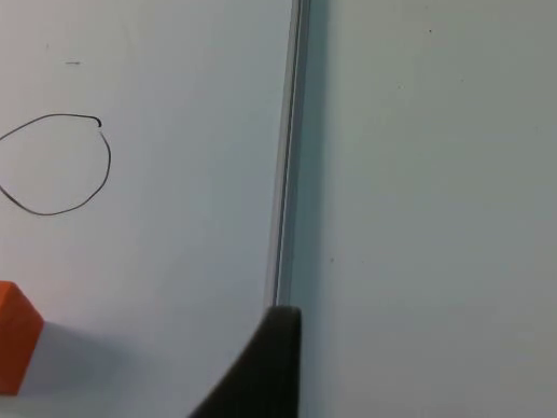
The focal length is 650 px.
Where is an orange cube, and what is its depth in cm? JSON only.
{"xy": [5, 334], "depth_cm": 37.0}
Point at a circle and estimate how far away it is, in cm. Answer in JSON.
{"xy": [47, 166], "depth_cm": 50.0}
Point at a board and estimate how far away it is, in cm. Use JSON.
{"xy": [177, 41], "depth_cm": 59.2}
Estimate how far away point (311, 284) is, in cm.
43.0
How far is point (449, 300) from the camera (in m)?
0.418
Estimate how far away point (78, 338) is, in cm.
40.9
